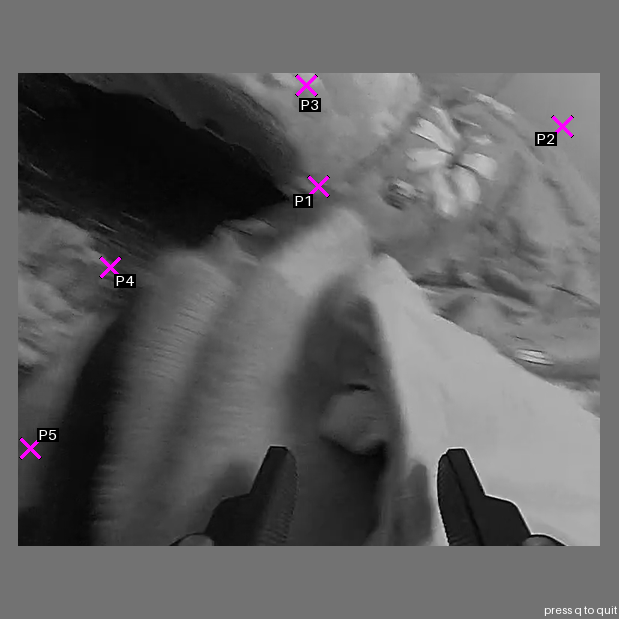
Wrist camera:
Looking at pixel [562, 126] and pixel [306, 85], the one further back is pixel [562, 126].
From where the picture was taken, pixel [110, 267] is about 0.479 meters away.
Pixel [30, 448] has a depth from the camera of 0.335 meters.
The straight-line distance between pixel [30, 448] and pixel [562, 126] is 1.782 meters.
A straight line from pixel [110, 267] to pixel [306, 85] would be 0.289 meters long.
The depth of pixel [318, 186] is 0.487 meters.
